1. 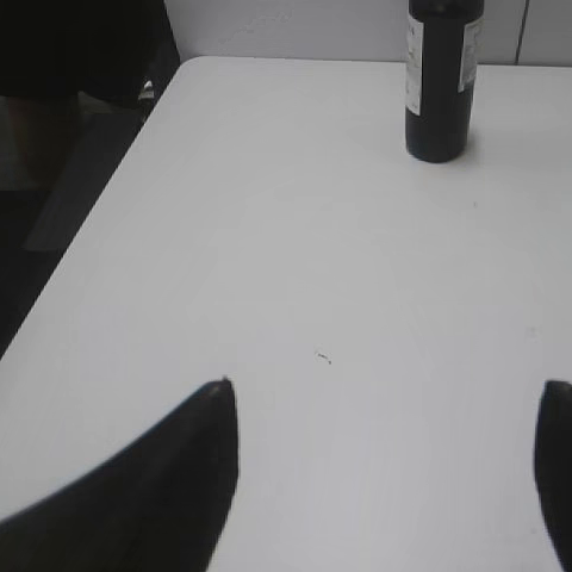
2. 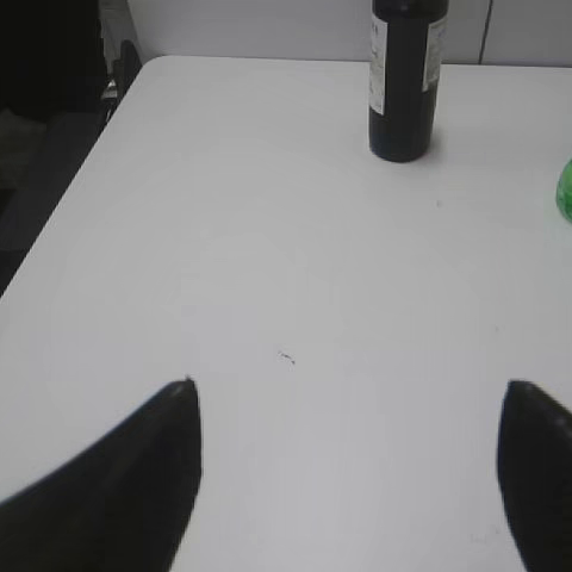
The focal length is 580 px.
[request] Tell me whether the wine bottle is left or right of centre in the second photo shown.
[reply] right
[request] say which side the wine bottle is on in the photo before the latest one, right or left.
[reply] right
